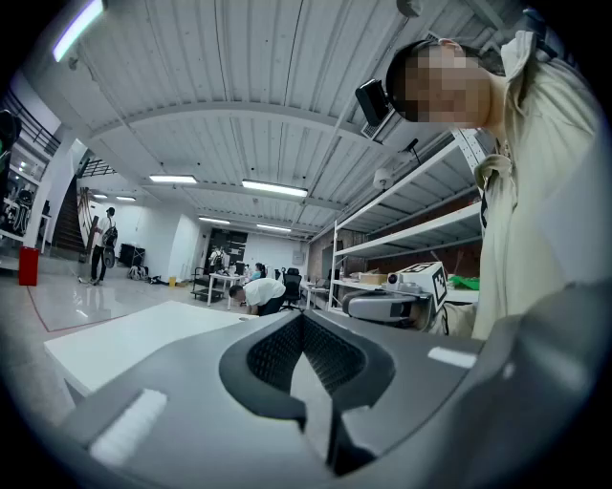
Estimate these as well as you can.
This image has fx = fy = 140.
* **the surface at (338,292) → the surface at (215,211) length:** 481 centimetres
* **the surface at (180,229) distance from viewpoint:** 379 centimetres
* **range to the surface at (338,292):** 291 centimetres
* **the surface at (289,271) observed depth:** 407 centimetres
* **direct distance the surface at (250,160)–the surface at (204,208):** 349 centimetres
